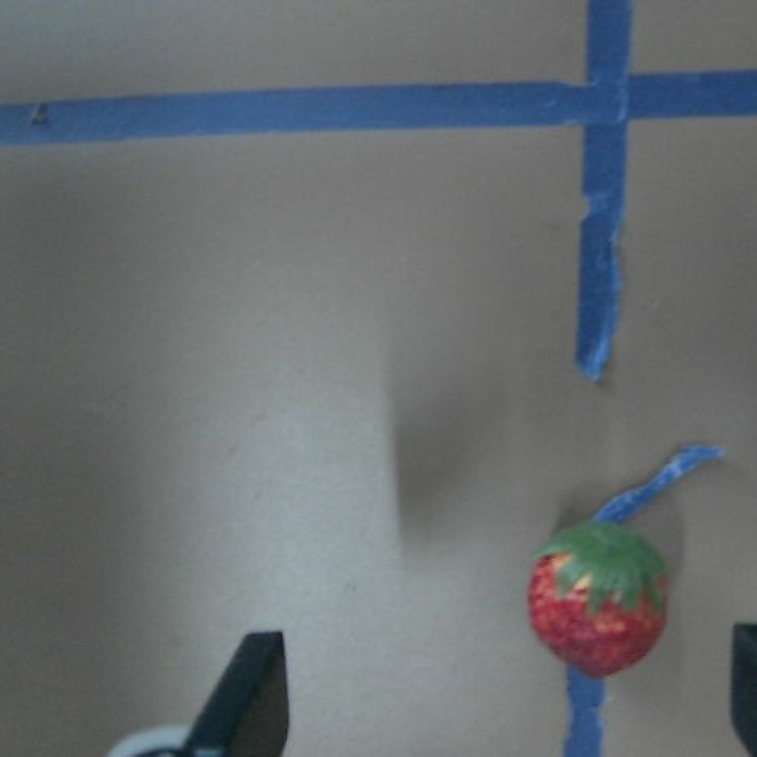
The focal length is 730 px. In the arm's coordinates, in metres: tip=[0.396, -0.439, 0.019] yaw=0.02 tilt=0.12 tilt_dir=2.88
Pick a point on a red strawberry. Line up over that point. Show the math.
Red strawberry: pixel (598, 582)
Where the gripper would land: (508, 607)
Offset right in the image: about 0.020 m
Offset up in the image: about 0.016 m
Image right, in the arm's axes = (cos(yaw), sin(yaw)) = (cos(0.02), sin(0.02)) = (1.000, 0.020)
Image up, in the arm's axes = (-sin(yaw), cos(yaw)) = (-0.020, 1.000)
Move = offset right * image right + offset up * image up = 0.020 * (1.000, 0.020) + 0.016 * (-0.020, 1.000) = (0.020, 0.016) m
Goal = tip + move = (0.396, -0.439) + (0.020, 0.016) = (0.416, -0.423) m
Length of the move = sqrt(0.020^2 + 0.016^2) = 0.026 m
Lined up already (within 0.02 m)? 0.026 >= 0.02, so no
